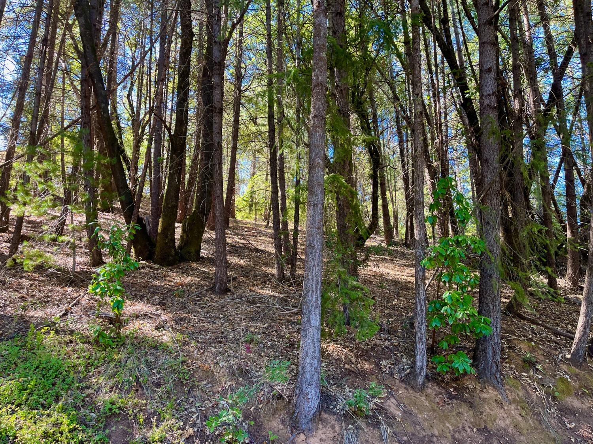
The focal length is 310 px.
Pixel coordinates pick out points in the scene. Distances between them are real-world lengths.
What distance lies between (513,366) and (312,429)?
3.42m

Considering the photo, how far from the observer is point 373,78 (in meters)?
6.53

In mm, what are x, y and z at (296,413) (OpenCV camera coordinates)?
(-2, 2386, 3906)

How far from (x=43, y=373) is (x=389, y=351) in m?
4.74

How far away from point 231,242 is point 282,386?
22.0ft

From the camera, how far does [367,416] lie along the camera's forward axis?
13.5 feet

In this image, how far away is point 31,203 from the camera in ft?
15.1

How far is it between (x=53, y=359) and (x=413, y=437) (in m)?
4.71

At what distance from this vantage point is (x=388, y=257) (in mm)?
11234

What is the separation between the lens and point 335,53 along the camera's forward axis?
4.75m

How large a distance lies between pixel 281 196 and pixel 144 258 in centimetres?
367

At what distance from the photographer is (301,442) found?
3768mm

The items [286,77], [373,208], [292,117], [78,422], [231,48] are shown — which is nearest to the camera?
[78,422]

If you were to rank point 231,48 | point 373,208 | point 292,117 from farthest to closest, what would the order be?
point 373,208
point 231,48
point 292,117

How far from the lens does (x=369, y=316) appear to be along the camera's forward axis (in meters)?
4.99

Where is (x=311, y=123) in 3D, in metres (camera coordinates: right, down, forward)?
(0.19, -1.21, 3.85)

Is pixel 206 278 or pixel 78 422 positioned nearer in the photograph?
pixel 78 422

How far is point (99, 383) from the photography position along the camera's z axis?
3867 mm

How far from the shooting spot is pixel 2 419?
3242 millimetres

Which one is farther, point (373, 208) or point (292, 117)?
point (373, 208)

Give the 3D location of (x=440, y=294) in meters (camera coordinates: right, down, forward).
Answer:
(2.69, 1.36, 5.89)

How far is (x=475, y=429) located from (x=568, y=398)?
170 centimetres

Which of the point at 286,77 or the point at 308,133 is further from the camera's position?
the point at 286,77
